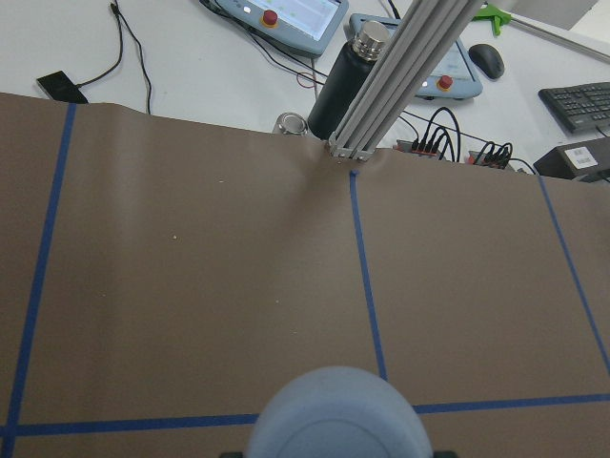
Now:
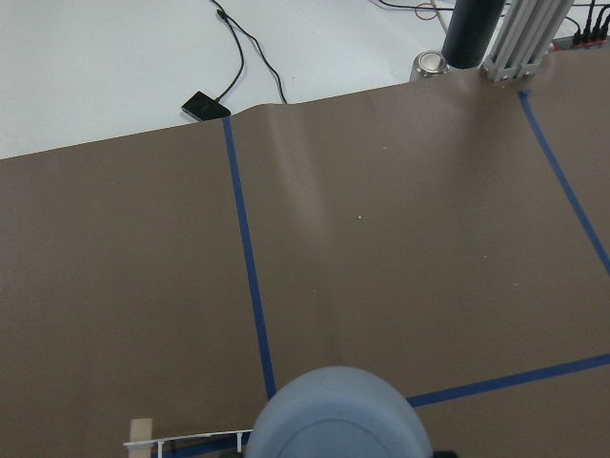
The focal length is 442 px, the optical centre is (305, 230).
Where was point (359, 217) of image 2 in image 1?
[175, 237]
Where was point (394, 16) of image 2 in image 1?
[277, 74]
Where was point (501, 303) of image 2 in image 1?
[278, 347]
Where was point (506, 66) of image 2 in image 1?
[345, 146]
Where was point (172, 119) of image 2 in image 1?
[21, 88]
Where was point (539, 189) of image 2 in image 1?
[341, 256]
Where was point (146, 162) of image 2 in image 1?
out of view
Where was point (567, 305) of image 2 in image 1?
[332, 361]
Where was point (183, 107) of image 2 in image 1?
[38, 80]
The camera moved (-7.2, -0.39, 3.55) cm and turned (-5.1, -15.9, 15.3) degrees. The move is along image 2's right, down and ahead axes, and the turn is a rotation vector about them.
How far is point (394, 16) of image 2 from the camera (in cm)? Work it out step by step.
Same point in image 1: (277, 74)
Lens distortion: small
With the camera's turn undone = (277, 74) rotated by (5.1, 15.9, -15.3) degrees = (353, 24)
Disparity in x = 353 - 394 = -41 px
Pixels from centre = 353 - 305 = 48 px
Depth = (focal length × move right - pixels from centre × move ahead) / disparity = (442 × (-7.2) - 48 × 3.55) / (-41) = (-3182.4 - 170.4) / (-41) = -3352.8 / (-41) = 81.8 cm
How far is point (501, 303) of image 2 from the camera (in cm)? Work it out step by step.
Same point in image 1: (278, 347)
Lens distortion: small
With the camera's turn undone = (278, 347) rotated by (5.1, 15.9, -15.3) degrees = (428, 295)
Disparity in x = 428 - 501 = -73 px
Pixels from centre = 428 - 305 = 123 px
Depth = (focal length × move right - pixels from centre × move ahead) / disparity = (442 × (-7.2) - 123 × 3.55) / (-73) = (-3182.4 - 436.65) / (-73) = -3619.05 / (-73) = 49.6 cm
